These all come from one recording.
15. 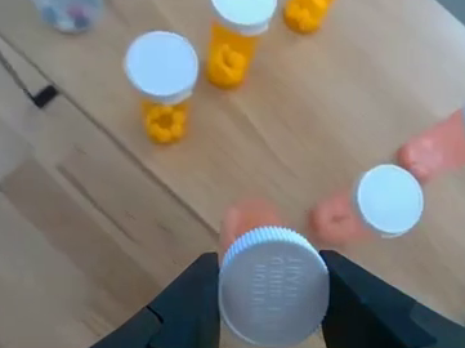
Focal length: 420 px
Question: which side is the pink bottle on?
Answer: Right.

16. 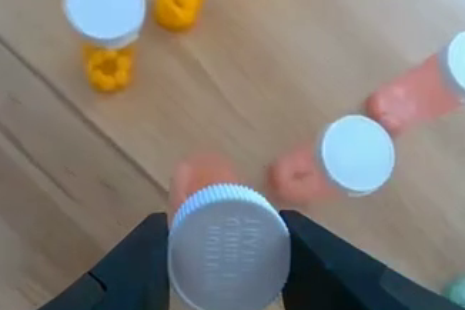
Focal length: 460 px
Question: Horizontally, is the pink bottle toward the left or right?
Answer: Right.

